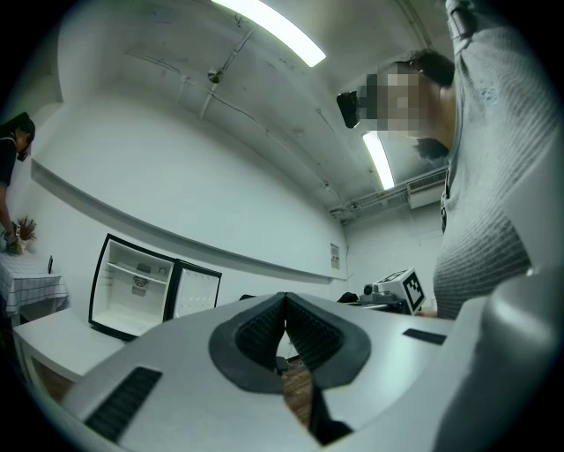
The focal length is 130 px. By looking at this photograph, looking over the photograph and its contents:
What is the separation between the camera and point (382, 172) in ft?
5.456

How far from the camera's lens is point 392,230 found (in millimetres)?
2619

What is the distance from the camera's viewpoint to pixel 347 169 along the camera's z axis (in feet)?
7.511

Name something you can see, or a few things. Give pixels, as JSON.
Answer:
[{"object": "fridge", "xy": [133, 287]}]

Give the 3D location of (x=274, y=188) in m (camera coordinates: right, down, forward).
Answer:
(-0.131, -0.603, 2.035)

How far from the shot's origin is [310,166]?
2.061m

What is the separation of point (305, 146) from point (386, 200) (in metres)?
2.254

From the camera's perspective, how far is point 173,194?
106.4 cm

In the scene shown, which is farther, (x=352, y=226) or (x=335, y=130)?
(x=352, y=226)

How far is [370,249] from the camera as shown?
2.869 m

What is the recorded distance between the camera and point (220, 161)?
1498mm

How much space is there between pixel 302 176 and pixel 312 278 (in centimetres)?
186.8

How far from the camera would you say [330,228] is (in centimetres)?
298.5

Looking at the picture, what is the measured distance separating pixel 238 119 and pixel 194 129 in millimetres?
610

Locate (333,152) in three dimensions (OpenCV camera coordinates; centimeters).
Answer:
(85.8, -127.3, 202.2)

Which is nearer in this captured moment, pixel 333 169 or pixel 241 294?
pixel 241 294

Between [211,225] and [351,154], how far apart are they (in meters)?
2.374

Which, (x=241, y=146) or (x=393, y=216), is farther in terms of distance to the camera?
(x=393, y=216)
